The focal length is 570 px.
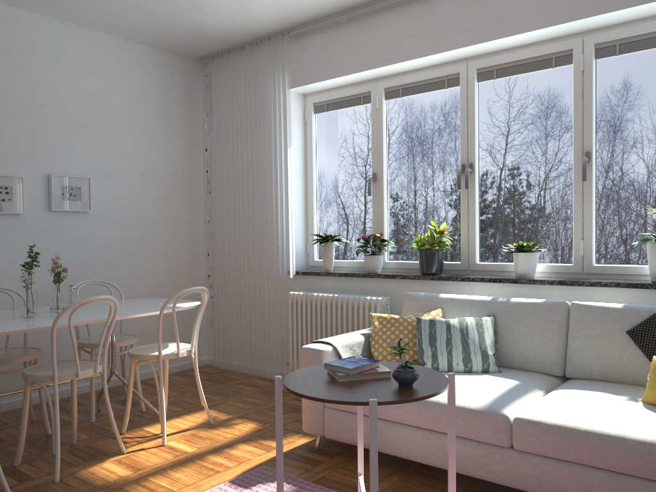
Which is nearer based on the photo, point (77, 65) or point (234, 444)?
point (234, 444)

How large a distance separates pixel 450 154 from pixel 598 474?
2.46m

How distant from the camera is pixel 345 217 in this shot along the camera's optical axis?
186 inches

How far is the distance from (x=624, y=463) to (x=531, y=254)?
1.61m

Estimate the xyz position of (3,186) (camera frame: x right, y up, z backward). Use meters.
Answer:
(-2.29, 0.49, -4.01)

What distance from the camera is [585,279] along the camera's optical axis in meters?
3.40

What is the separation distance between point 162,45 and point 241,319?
8.20 ft

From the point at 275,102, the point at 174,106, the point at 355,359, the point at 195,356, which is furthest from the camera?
the point at 174,106

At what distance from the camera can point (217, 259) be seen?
5238 mm

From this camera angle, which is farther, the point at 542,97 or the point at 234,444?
the point at 542,97

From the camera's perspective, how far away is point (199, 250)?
5.41 meters

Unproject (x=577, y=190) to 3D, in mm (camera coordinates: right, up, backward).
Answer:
(1549, 406, -3526)

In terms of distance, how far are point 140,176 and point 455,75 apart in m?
2.74

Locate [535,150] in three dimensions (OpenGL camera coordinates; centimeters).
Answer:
(136, 69, -372)

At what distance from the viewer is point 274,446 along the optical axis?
130 inches

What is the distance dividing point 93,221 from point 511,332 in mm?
3315

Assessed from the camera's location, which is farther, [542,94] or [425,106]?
[425,106]

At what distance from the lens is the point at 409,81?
425 centimetres

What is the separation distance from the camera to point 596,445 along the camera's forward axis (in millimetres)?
2225

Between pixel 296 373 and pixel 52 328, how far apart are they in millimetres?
1407

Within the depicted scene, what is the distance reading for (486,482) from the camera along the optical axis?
2781mm

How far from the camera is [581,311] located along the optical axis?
301cm

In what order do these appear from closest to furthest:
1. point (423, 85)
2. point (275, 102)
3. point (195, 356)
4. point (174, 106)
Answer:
point (195, 356)
point (423, 85)
point (275, 102)
point (174, 106)
